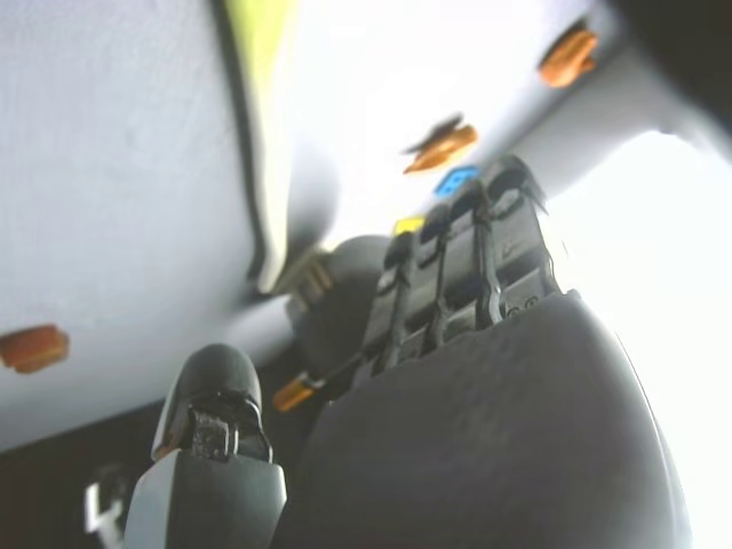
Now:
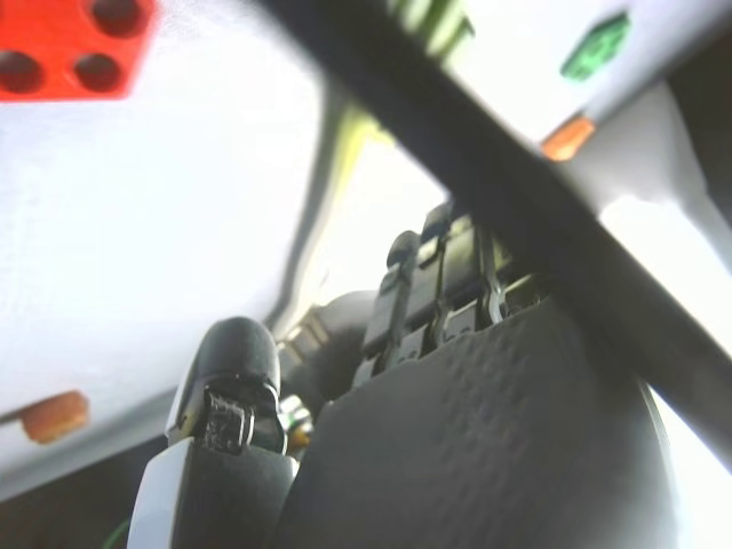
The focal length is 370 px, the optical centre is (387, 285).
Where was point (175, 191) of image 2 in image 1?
[58, 78]
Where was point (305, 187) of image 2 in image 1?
[225, 88]
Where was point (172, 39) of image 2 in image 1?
out of view
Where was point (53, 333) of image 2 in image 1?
out of view
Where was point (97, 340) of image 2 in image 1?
[53, 267]
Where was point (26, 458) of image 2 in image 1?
[37, 398]
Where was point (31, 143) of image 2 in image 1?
out of view
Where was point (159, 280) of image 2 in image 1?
[92, 198]
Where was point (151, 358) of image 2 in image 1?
[128, 299]
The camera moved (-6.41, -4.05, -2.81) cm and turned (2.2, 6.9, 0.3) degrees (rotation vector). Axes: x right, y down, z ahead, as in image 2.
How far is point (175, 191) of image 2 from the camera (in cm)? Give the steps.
Match in image 1: (58, 78)
Lens distortion: too large to triangulate
Depth ~ 16.9 cm
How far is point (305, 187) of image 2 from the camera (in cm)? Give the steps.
Match in image 1: (225, 88)
Lens distortion: small
Without the rotation = (225, 88) rotated by (-2.2, -6.9, -0.3) degrees = (172, 95)
Parallax in x = 172 - 305 = -133 px
Pixels from centre = 172 - 387 = -215 px
Depth = (focal length * move right - pixels from centre * move ahead) / parallax = (370 * (-6.41) - (-215) * (-2.81)) / (-133) = (-2371.7 - 604.15) / (-133) = -2975.85 / (-133) = 22.4 cm
